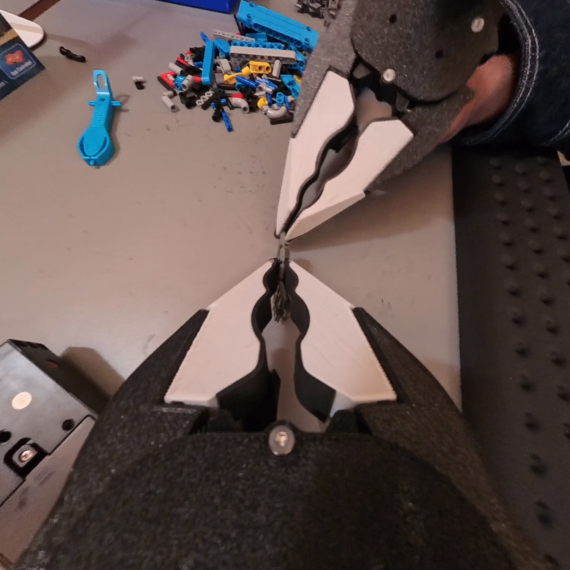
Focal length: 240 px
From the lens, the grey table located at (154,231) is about 7.5 inches away.
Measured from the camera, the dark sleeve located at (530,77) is 7.1 inches away.
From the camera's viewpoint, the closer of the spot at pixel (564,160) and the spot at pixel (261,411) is the spot at pixel (261,411).
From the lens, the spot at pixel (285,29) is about 10.3 inches away.
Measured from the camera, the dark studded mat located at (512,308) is 6.6 inches away.
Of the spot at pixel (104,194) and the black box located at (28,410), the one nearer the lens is the black box located at (28,410).
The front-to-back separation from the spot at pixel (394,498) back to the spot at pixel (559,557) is 2.9 inches.
